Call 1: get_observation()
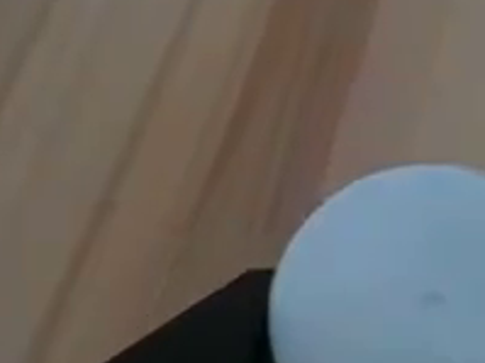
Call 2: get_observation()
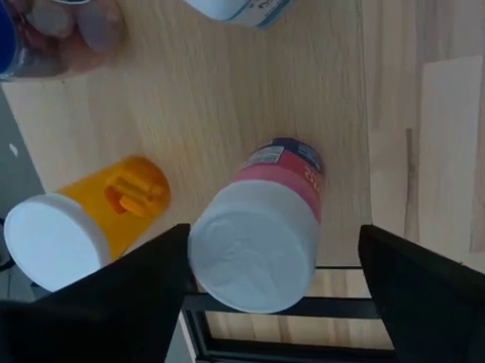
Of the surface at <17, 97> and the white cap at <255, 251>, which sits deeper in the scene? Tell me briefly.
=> the surface at <17, 97>
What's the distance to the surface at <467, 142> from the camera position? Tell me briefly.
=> Estimated at 0.266 m.
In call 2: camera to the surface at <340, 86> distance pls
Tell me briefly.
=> 0.141 m, roughly.
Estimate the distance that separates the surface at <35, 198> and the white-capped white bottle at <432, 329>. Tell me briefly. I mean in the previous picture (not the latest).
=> They're about 0.140 m apart.
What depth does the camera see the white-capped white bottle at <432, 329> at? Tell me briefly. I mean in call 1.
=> 0.086 m.
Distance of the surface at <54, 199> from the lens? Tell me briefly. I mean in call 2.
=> I'd estimate 0.128 m.
